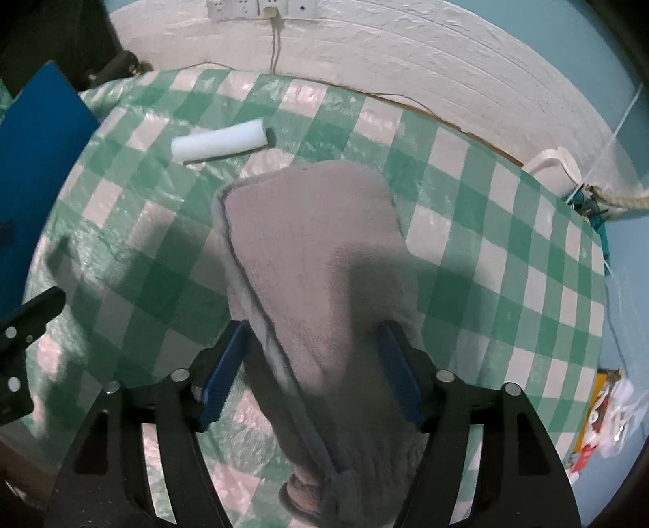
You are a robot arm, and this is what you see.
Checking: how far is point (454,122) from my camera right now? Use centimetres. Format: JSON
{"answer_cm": 60.7}
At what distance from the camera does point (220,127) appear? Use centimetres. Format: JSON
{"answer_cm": 16.5}
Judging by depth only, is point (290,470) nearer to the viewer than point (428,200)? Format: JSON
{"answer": true}
